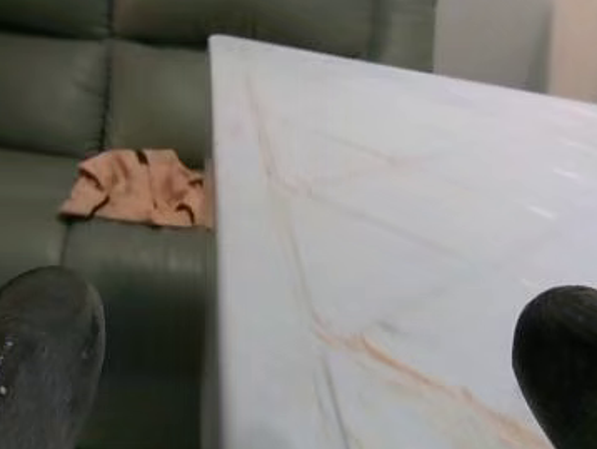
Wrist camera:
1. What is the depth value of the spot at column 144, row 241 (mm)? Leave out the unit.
927
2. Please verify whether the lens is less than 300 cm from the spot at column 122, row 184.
yes
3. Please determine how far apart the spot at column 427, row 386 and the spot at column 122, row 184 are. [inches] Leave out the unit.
33.2
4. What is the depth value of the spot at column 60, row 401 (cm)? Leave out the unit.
8.1
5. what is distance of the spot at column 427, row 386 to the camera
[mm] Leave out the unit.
236
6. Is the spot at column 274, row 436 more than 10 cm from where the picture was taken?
yes
